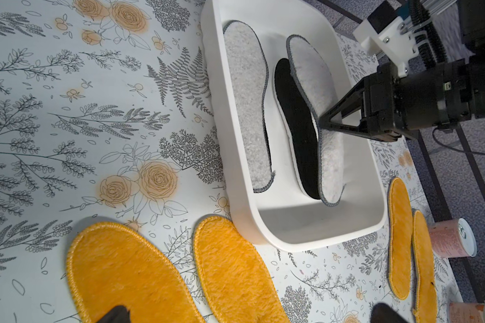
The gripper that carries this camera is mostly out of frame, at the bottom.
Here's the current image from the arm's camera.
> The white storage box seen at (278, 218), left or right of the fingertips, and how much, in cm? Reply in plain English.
Lining my fingers up with the white storage box seen at (278, 218) takes a sideways move of 4.3 cm to the right.
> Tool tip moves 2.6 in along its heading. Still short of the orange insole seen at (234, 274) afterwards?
yep
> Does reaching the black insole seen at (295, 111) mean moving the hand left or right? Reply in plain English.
The side of the gripper that the black insole seen at (295, 111) is on is the right.
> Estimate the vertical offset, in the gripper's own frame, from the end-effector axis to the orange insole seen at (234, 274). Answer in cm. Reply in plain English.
For the arm to point straight at the orange insole seen at (234, 274), its up/down shift in the tool frame is 13.1 cm down.
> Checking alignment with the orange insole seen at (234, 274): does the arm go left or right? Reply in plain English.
Relative to my fingers, the orange insole seen at (234, 274) is on my left.
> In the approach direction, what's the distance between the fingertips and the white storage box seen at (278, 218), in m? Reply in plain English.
The approach-axis offset between the TCP and the white storage box seen at (278, 218) is 0.211 m.
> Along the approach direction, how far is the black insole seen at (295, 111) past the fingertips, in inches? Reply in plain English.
Only counting the approach direction, the black insole seen at (295, 111) is forward of the fingertip plane by 13.0 in.
